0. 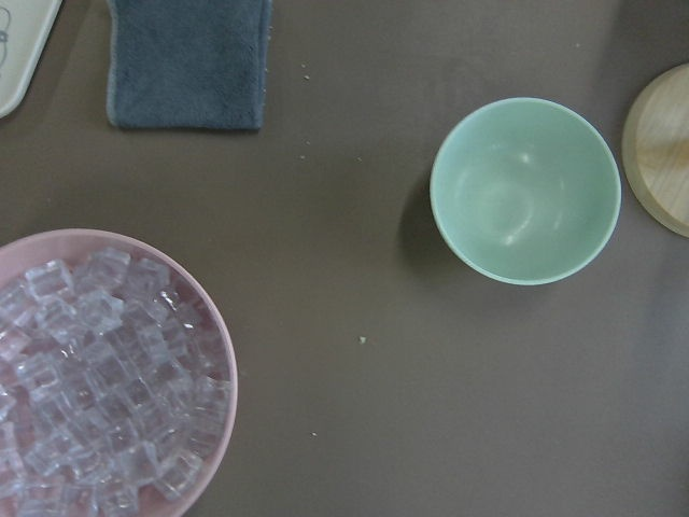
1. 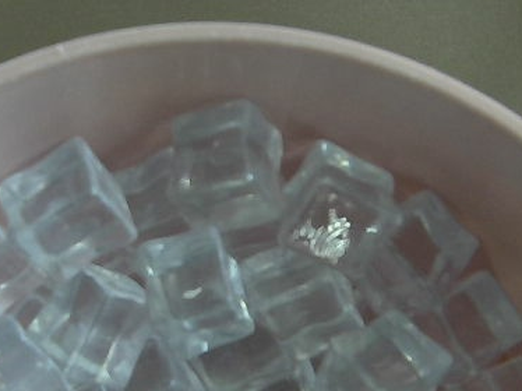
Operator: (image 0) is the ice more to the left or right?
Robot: left
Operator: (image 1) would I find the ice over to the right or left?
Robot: left
